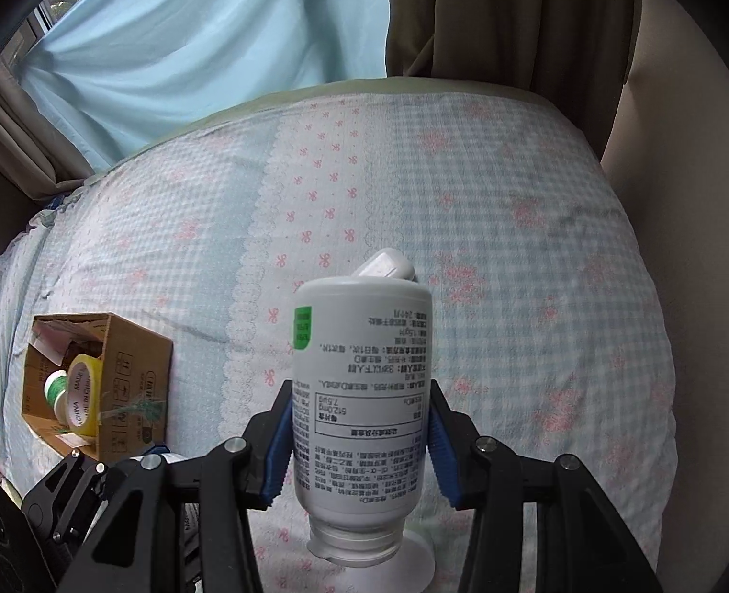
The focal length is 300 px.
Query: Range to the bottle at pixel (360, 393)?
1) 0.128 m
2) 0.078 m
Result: 2
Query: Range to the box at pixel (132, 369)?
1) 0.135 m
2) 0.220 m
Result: 2
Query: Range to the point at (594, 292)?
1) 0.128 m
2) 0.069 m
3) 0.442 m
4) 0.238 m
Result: 4
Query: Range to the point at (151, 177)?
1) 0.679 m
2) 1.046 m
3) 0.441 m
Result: 3
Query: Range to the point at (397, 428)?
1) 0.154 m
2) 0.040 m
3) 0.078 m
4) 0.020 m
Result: 3
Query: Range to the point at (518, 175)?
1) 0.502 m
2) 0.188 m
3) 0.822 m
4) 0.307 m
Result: 4
